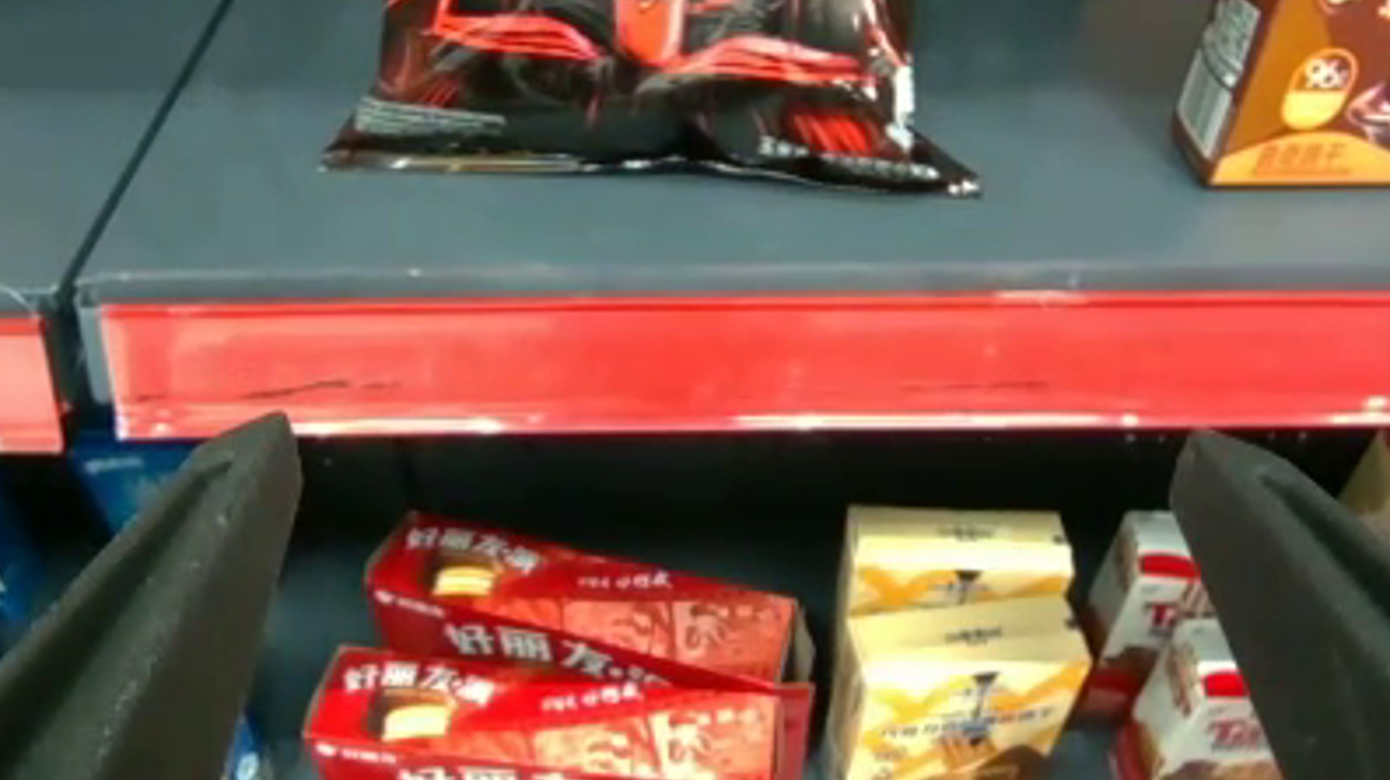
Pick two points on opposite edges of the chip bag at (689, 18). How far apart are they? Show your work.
Actual size ≈ 16.7 cm
Edges: (386, 5), (907, 28)
Size in pixels = √((907 - 386)² + (28 - 5)²) = 522 px
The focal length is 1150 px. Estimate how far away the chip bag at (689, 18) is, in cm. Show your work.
Depth = focal length × actual size / size in pixels = 1150 × 16.7 / 522 = 36.8 cm
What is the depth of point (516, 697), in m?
0.618
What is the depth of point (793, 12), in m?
0.342
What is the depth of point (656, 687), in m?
0.623
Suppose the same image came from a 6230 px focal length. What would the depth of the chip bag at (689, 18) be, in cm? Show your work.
Depth = focal length × actual size / size in pixels = 6230 × 16.7 / 522 = 199.3 cm
